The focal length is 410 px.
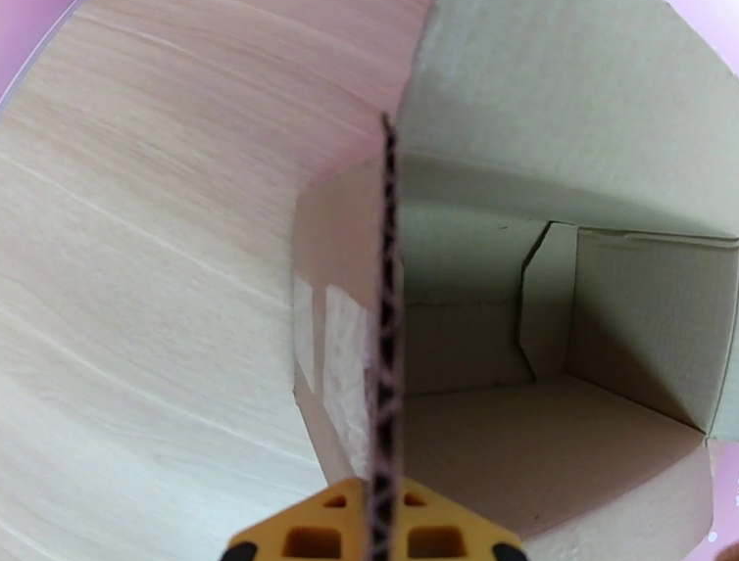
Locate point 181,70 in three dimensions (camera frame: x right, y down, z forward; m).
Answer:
(-0.133, -0.150, 0.240)

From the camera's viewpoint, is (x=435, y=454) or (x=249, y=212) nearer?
(x=435, y=454)

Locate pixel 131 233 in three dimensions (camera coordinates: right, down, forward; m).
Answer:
(-0.152, -0.031, 0.229)

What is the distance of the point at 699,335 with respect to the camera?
0.636ft

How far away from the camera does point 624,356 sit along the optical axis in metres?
0.254

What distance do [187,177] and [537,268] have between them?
10.15 inches

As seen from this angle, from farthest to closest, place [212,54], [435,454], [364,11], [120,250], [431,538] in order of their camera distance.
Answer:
[364,11]
[212,54]
[120,250]
[435,454]
[431,538]

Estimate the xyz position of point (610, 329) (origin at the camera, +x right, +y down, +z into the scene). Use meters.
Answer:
(0.182, 0.036, 0.270)

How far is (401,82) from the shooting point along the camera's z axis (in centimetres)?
29.1

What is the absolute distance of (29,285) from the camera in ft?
0.663

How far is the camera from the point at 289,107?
0.264m

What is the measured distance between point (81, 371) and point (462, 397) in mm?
265

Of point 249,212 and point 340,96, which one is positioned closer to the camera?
point 249,212

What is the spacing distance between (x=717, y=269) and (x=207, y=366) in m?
0.331

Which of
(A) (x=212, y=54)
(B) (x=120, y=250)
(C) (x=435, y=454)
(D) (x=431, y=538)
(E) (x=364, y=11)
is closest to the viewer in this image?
(D) (x=431, y=538)

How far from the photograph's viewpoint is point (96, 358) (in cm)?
21.8

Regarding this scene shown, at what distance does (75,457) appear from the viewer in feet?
0.674

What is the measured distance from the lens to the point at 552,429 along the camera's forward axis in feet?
0.721

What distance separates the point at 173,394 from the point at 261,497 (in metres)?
0.093

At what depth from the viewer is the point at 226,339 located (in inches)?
9.69

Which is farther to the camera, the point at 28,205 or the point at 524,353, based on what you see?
the point at 524,353

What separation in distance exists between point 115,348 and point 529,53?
26.4 centimetres

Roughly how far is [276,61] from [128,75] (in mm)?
112
